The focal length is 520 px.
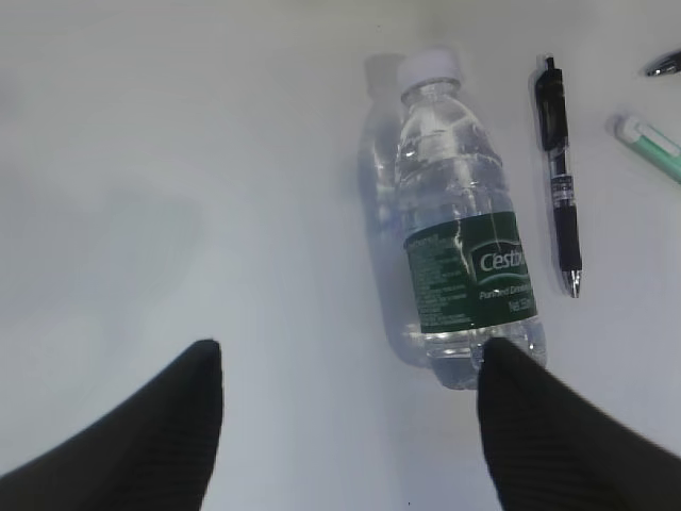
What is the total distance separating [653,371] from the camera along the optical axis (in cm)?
31.4

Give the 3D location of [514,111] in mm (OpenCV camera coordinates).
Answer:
(108, -79, 326)

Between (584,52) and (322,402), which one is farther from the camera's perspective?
(584,52)

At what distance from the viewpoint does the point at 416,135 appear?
11.18 inches

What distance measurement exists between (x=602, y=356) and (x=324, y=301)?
0.168 metres

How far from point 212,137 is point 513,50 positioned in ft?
0.637

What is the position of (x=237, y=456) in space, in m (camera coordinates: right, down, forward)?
(-0.057, 0.120, 0.290)

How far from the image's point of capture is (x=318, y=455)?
29.3cm

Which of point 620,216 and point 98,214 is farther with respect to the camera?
point 620,216

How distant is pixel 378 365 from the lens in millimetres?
302

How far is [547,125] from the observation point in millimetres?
321

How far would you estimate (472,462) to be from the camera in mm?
300

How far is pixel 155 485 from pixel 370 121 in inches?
10.38

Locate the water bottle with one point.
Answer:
[462,223]

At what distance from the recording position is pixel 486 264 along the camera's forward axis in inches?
9.99

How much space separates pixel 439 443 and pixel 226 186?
19.2 cm

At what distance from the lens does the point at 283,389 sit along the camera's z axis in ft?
0.971
